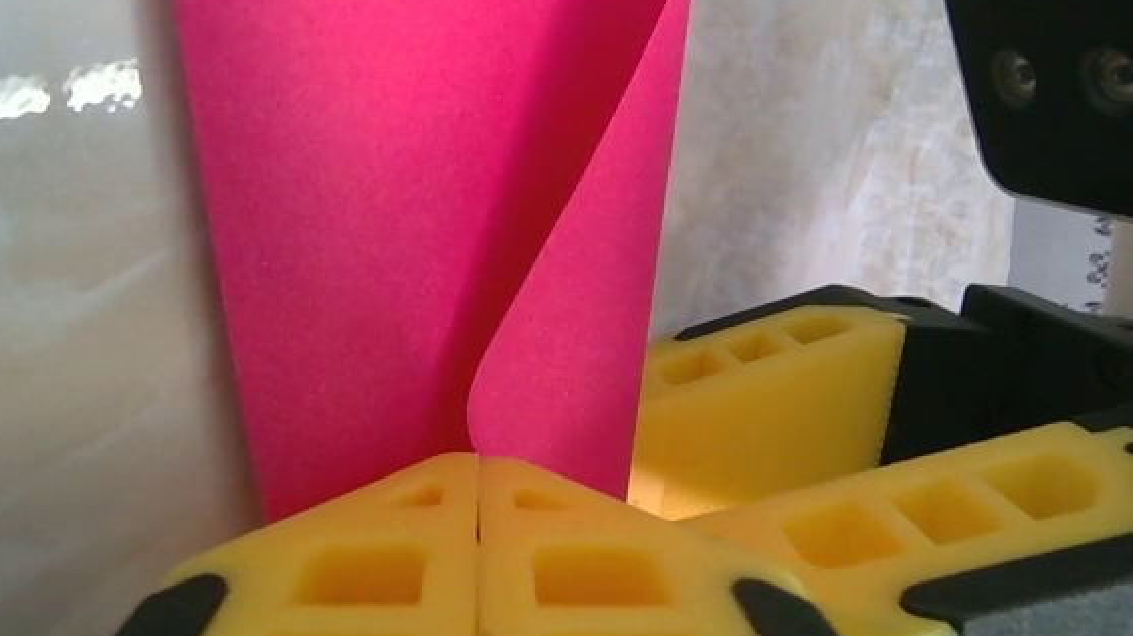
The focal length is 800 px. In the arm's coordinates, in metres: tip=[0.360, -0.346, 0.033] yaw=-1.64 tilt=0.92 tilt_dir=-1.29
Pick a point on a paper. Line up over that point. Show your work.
Paper: pixel (435, 97)
Where the gripper would land: (480, 494)
Error right in the image ≈ 0.002 m
Error up in the image ≈ 0.046 m
Image right, in the arm's axes = (cos(yaw), sin(yaw)) = (cos(-1.64), sin(-1.64)) = (-0.069, -0.998)
Image up, in the arm's axes = (-sin(yaw), cos(yaw)) = (0.998, -0.069)
Move = error right × image right + error up × image up = 0.002 × (-0.069, -0.998) + 0.046 × (0.998, -0.069) = (0.046, -0.005) m
Goal = tip + move = (0.360, -0.346) + (0.046, -0.005) = (0.406, -0.351) m
Length of the move = √(0.046² + (-0.005)²) = 0.046 m
Lined up already (within 0.02 m)? 0.046 ≥ 0.02, so no
